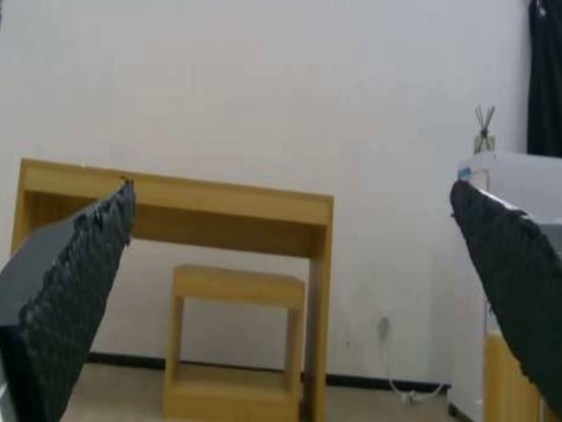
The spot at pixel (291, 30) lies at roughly 230.8cm from the camera.
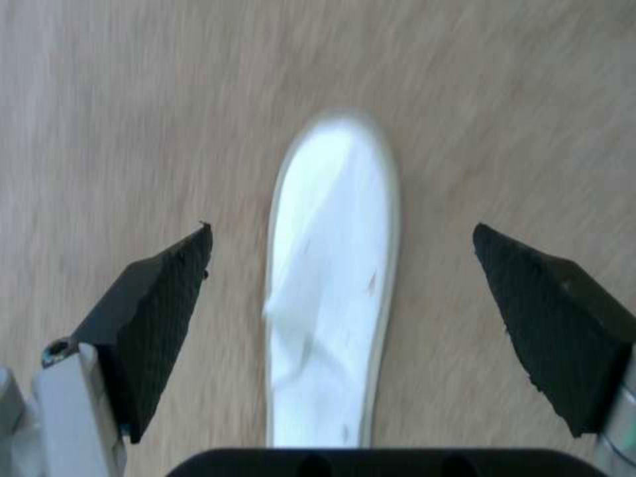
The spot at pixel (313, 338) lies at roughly 23.6cm from the camera.
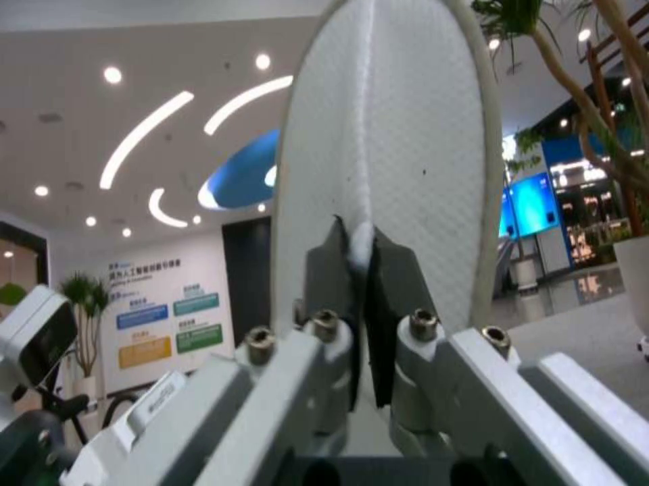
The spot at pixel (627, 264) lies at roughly 147.9cm from the camera.
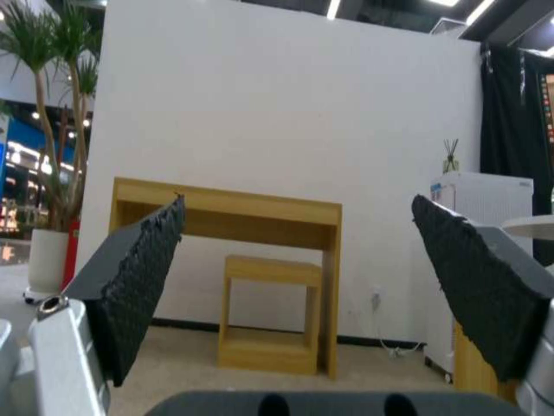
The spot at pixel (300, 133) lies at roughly 227.3cm from the camera.
